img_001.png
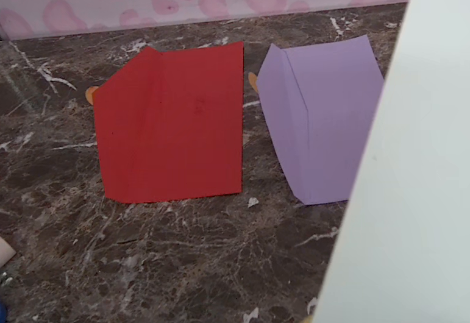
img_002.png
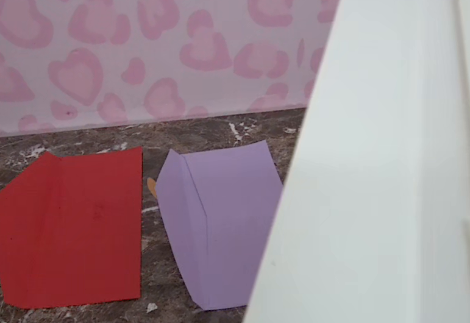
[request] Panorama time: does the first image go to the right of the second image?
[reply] No
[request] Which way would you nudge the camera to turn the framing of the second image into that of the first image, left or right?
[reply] Left
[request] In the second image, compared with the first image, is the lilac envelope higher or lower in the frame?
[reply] Lower
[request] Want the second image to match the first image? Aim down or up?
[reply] Down
